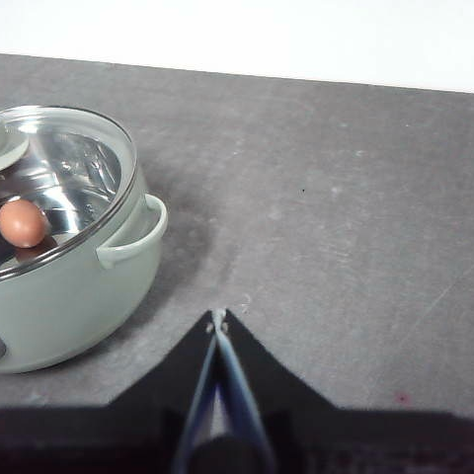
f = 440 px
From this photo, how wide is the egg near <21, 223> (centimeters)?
about 4.7 centimeters
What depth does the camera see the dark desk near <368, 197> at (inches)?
about 21.0 inches
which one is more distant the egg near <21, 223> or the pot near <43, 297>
the egg
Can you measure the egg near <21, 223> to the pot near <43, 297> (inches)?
about 4.7 inches
